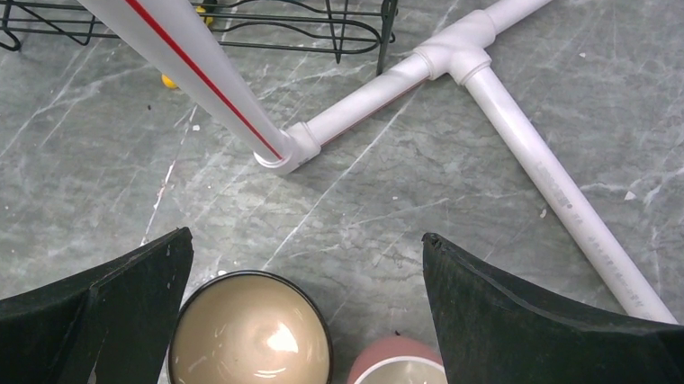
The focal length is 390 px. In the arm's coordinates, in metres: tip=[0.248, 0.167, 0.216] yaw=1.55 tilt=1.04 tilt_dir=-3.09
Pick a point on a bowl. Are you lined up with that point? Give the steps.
Bowl: at (249, 357)
Spot straight below the gripper: (341, 248)
Error right in the picture ≈ -0.079 m
Error up in the picture ≈ -0.093 m
Picture right, in the arm's axes = (cos(yaw), sin(yaw)) = (cos(1.55), sin(1.55)) = (0.021, 1.000)
Picture up, in the arm's axes = (-sin(yaw), cos(yaw)) = (-1.000, 0.021)
Move = error right · picture right + error up · picture up = -0.079 · (0.021, 1.000) + (-0.093) · (-1.000, 0.021) = (0.091, -0.081) m
New position = tip + move = (0.248, 0.167) + (0.091, -0.081) = (0.339, 0.086) m
Length of the move = √(0.091² + (-0.081)²) = 0.122 m
Lined up (within 0.02 m)? 0.122 ≥ 0.02, so no
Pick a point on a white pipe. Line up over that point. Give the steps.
White pipe: at (625, 281)
Spot straight below the gripper: (341, 248)
Error right in the picture ≈ 0.226 m
Error up in the picture ≈ -0.026 m
Picture right, in the arm's axes = (cos(yaw), sin(yaw)) = (cos(1.55), sin(1.55)) = (0.021, 1.000)
Picture up, in the arm's axes = (-sin(yaw), cos(yaw)) = (-1.000, 0.021)
Move = error right · picture right + error up · picture up = 0.226 · (0.021, 1.000) + (-0.026) · (-1.000, 0.021) = (0.031, 0.225) m
New position = tip + move = (0.248, 0.167) + (0.031, 0.225) = (0.279, 0.392) m
Length of the move = √(0.031² + 0.225²) = 0.227 m
Lined up to begin with (within 0.02 m)? 0.227 ≥ 0.02, so no
